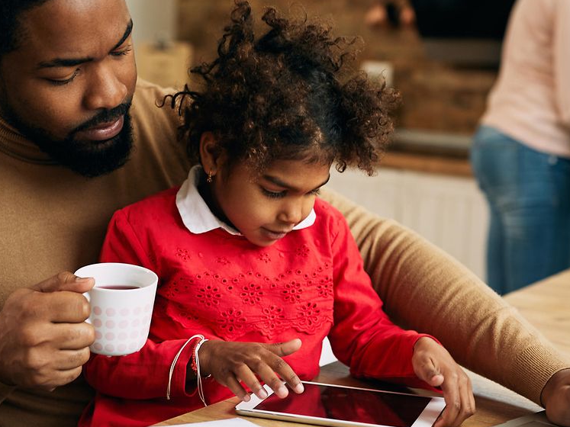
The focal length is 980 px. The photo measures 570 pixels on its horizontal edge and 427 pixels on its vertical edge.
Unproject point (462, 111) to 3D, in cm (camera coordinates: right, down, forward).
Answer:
(70, -40, 385)

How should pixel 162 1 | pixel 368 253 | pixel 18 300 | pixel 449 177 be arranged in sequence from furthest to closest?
1. pixel 162 1
2. pixel 449 177
3. pixel 368 253
4. pixel 18 300

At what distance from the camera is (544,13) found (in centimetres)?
267

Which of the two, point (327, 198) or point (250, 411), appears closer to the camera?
point (250, 411)

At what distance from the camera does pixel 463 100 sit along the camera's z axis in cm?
384

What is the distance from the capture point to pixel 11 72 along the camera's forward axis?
44.3 inches

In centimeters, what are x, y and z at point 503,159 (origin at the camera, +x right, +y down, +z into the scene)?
(64, -16, 283)

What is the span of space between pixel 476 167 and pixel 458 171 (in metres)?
0.51

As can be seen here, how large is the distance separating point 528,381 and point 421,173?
8.24 feet

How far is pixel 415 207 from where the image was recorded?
359 cm

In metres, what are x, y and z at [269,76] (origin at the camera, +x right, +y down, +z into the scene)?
(-0.02, -0.17, 1.19)

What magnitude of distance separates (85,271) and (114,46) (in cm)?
29

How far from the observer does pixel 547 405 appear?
3.40 ft

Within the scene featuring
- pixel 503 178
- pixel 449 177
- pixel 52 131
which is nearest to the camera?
pixel 52 131

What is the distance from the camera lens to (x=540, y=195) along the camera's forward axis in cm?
279

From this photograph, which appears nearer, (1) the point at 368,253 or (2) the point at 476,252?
(1) the point at 368,253

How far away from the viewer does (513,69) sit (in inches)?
111

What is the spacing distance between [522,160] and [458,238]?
0.78 m

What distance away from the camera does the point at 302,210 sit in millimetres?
1197

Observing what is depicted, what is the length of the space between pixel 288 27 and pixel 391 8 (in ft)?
9.02

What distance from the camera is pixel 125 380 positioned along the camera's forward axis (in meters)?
1.09

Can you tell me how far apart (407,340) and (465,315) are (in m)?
0.11

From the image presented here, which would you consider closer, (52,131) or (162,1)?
(52,131)
